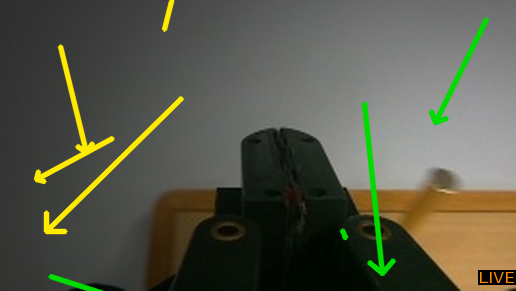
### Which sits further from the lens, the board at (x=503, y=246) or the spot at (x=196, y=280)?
board at (x=503, y=246)

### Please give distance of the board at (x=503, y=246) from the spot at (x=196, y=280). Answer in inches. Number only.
6.1

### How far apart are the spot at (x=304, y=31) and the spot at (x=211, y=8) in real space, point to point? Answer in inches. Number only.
2.2

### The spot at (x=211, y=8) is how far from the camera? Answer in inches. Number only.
9.7

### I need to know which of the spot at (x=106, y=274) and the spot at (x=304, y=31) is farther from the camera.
spot at (x=304, y=31)

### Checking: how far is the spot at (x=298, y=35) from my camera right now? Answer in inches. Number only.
9.4

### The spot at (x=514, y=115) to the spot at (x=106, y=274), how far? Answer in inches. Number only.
8.1

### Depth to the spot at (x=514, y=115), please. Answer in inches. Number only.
8.4

